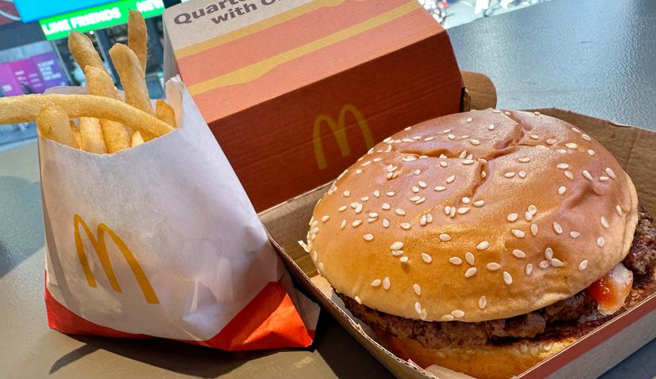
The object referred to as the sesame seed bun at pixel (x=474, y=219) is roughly 11.0 centimetres long.
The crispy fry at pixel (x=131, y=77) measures 0.9 centimetres across.
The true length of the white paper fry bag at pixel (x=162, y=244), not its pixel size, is 11.1 centimetres.
